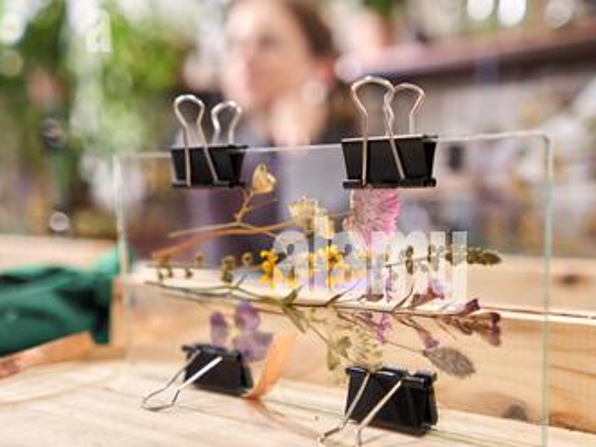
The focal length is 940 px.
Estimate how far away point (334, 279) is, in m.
0.367
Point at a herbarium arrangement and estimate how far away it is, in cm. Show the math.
Position in the image: (333, 282)
Endpoints: (153, 254), (498, 315)
Span in the image = √((498 − 153)² + (315 − 254)²) = 350 px
Real span ≈ 13.7 cm
Depth = focal length × real span ÷ span in the image = 940 × 13.7 ÷ 350 = 36.8 cm
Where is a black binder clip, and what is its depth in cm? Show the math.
Position in the image: (385, 404)
Endpoints: (318, 438), (433, 386)
Span in the image = √((433 − 318)² + (438 − 386)²) = 126 px
Real span ≈ 4.9 cm
Depth = focal length × real span ÷ span in the image = 940 × 4.9 ÷ 126 = 36.6 cm
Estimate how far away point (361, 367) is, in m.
0.368
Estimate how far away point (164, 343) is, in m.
0.446
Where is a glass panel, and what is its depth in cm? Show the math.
Position in the image: (352, 280)
Endpoints: (126, 252), (546, 298)
Span in the image = √((546 − 126)² + (298 − 252)²) = 423 px
Real span ≈ 17.1 cm
Depth = focal length × real span ÷ span in the image = 940 × 17.1 ÷ 423 = 38.0 cm
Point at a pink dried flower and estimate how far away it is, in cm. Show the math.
Position in the image: (374, 214)
Endpoints: (359, 236), (388, 191)
Span in the image = √((388 − 359)² + (236 − 191)²) = 54 px
Real span ≈ 2.0 cm
Depth = focal length × real span ÷ span in the image = 940 × 2.0 ÷ 54 = 34.8 cm
